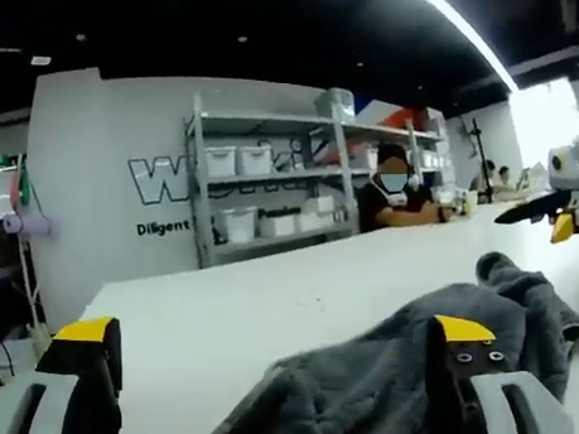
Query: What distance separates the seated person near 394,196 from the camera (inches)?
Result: 64.6 inches
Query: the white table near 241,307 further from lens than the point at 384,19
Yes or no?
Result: No
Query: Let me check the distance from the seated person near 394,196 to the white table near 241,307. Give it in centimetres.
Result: 140.1 centimetres
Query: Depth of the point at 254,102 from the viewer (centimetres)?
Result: 304.8 centimetres
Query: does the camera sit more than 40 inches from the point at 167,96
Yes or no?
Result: Yes
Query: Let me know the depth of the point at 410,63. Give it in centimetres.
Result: 315.0 centimetres
